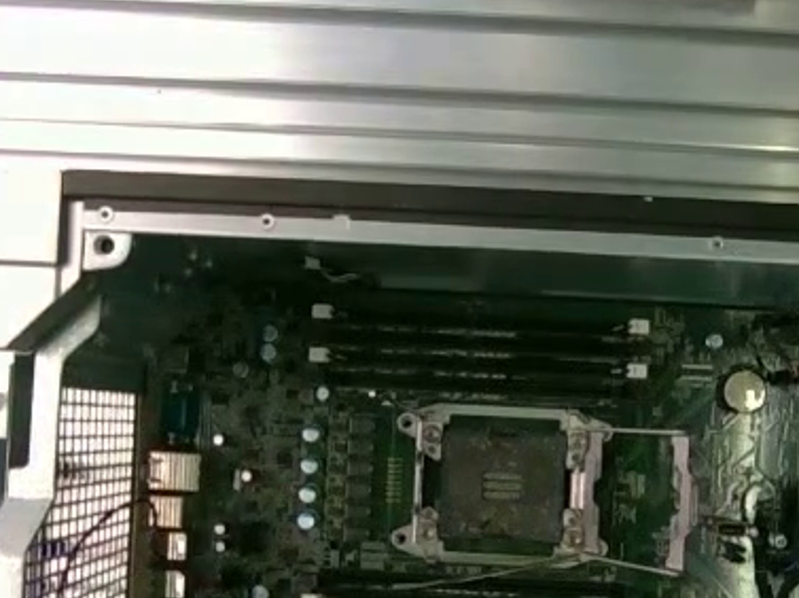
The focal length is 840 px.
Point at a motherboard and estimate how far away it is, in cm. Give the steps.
Pixel: (391, 469)
Edge pixels: (159, 542), (768, 557)
Size in pixels = sqrt((768 - 159)^2 + (557 - 542)^2) = 609 px
Real size: about 28.8 cm
Depth = focal length * real size / size in pixels = 840 * 28.8 / 609 = 39.7 cm
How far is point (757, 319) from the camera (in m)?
0.407
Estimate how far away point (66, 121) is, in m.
0.429
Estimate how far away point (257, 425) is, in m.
0.406
